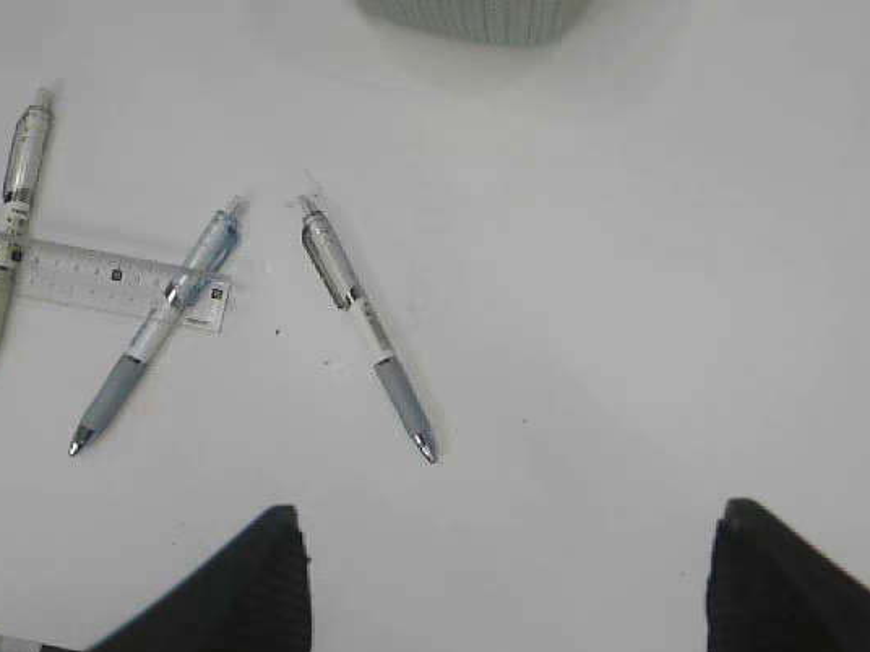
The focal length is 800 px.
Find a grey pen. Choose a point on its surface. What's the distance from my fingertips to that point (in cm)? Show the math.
Where the fingertips would meet: pixel (505, 526), depth ≈ 12.1 cm
Grey pen: pixel (320, 242), depth ≈ 39.8 cm
Ahead = object depth − fingertip depth = 39.8 − 12.1 = 27.7 cm
Right of the fingertips ≈ -9.5 cm
Down from the fingertips ≈ -8.4 cm
Straight-line distance = √(ahead² + right² + down²) = √(27.7² + (-9.5)² + (-8.4)²) = 30.5 cm
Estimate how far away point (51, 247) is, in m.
0.402
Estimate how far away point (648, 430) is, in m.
0.396
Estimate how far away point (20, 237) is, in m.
0.402
